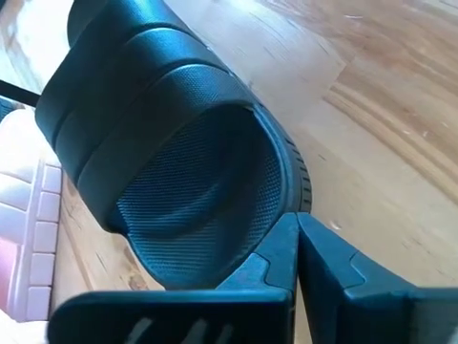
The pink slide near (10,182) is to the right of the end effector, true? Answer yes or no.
No.
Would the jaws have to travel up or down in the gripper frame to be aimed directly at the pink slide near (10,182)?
Down.
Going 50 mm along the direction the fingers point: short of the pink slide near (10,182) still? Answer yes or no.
Yes.
